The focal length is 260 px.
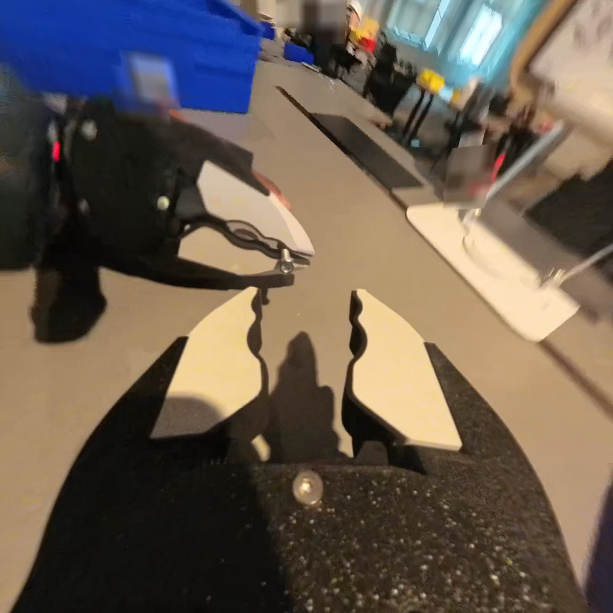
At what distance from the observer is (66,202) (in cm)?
14.2

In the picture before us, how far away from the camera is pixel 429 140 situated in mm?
4310

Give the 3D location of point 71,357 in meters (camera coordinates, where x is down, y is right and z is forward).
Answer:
(0.029, -0.135, 0.148)

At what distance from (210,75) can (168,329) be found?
376 millimetres

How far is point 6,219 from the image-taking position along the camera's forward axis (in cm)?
7.6

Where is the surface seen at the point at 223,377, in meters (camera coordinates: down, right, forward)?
(0.021, -0.024, 0.075)

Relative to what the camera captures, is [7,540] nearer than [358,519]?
No

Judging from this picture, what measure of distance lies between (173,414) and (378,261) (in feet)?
0.852

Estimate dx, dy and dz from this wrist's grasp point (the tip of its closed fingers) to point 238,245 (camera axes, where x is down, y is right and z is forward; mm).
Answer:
(-31, -46, 32)

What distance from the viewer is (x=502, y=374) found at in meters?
0.238

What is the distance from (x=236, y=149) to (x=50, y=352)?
6.41 inches

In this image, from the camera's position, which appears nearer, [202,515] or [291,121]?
[202,515]

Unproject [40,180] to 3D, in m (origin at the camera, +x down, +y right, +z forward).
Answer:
(-0.039, -0.084, 0.081)

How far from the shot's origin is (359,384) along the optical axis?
0.073 meters

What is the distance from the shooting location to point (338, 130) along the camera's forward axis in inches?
19.17

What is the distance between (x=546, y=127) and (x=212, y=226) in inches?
241.17

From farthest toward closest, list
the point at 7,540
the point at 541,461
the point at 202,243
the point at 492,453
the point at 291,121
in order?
1. the point at 291,121
2. the point at 541,461
3. the point at 202,243
4. the point at 7,540
5. the point at 492,453

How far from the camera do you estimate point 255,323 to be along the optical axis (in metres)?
0.099

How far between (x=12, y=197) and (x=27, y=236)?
0.013m

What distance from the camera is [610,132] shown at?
0.862 feet

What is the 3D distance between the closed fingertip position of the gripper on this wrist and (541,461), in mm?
228

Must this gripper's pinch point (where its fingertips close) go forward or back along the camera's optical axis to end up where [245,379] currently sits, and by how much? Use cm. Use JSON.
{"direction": "back", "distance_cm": 6.9}

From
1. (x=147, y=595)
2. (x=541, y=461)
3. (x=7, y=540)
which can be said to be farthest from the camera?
(x=541, y=461)

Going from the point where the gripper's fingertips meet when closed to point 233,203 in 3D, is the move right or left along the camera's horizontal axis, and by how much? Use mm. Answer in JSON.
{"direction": "left", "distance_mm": 45}

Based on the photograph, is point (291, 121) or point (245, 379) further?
point (291, 121)

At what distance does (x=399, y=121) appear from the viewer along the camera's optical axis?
14.297 ft

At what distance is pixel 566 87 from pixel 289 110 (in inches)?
15.45
